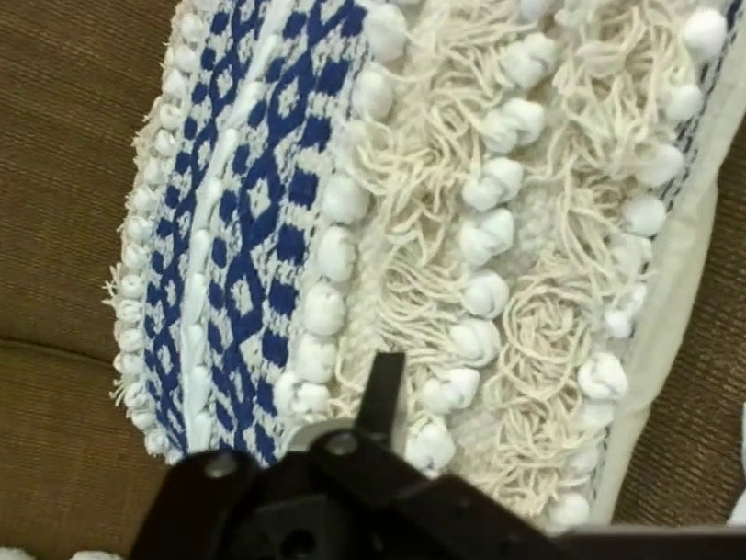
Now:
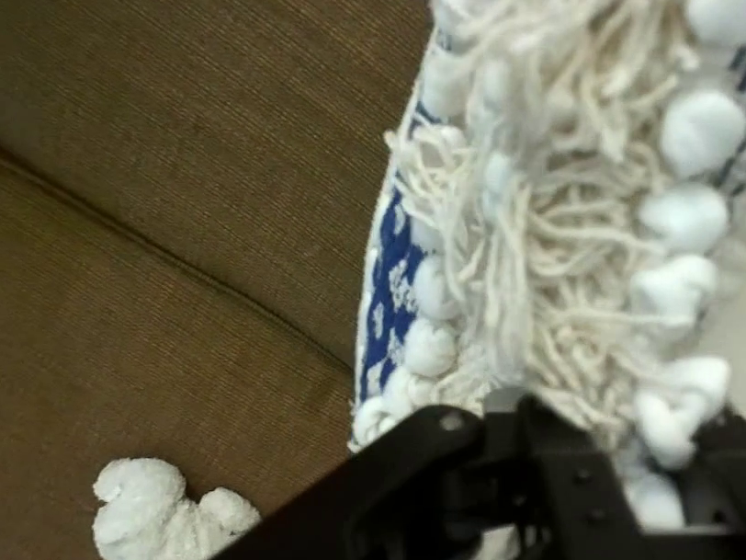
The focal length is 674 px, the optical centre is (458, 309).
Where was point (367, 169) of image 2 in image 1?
[129, 172]
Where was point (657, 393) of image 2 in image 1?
moved
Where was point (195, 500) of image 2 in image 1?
out of view
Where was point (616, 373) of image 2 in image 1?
moved
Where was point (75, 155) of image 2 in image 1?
out of view
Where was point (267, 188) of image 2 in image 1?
[24, 221]
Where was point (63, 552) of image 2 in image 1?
out of view
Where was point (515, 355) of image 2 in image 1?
moved
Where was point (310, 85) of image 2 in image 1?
[37, 100]
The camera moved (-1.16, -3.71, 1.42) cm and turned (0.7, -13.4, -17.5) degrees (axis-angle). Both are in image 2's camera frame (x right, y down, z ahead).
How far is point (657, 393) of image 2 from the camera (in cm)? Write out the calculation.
Same point in image 1: it moved, so can't triangulate
Depth ~ 12.5 cm
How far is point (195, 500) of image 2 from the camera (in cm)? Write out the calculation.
Same point in image 1: out of view, so can't triangulate
Depth ~ 64.2 cm
